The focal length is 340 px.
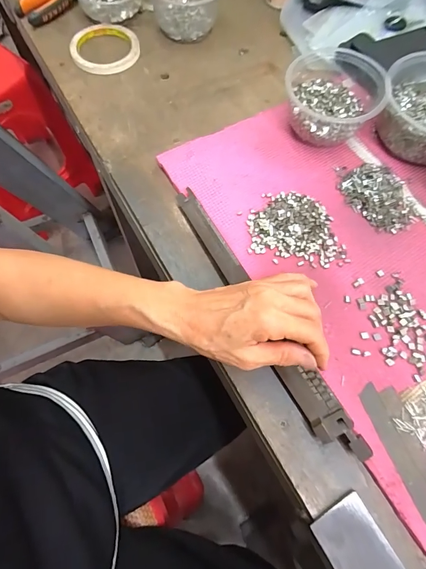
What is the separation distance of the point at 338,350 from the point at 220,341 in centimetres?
13.2

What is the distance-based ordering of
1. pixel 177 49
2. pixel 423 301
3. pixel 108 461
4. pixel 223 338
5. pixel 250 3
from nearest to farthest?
pixel 223 338 → pixel 423 301 → pixel 108 461 → pixel 177 49 → pixel 250 3

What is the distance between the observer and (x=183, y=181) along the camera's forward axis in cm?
39.7

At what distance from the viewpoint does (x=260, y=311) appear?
26.7cm

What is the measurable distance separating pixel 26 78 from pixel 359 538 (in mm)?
1101

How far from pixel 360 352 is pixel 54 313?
29.2cm

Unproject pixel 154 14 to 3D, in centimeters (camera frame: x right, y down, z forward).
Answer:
(-9.2, -42.4, 52.2)

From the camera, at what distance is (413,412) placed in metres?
0.31

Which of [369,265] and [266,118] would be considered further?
[266,118]

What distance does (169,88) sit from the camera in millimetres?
467

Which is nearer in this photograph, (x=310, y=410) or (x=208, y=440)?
(x=310, y=410)

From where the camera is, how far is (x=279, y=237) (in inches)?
14.61

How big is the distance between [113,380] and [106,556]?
0.21 metres

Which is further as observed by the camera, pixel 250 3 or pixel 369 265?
pixel 250 3

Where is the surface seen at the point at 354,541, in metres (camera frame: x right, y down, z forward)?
(0.115, 0.209, 0.278)

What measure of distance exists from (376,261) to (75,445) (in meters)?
0.40

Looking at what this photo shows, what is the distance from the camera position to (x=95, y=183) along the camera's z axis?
1.19 meters

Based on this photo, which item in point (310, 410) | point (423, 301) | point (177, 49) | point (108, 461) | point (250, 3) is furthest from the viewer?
point (250, 3)

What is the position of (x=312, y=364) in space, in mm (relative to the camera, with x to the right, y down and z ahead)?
(84, 68, 287)

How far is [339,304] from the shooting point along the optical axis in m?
0.35

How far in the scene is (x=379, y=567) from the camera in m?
0.27

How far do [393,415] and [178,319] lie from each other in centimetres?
21.8

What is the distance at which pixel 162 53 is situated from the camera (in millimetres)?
493
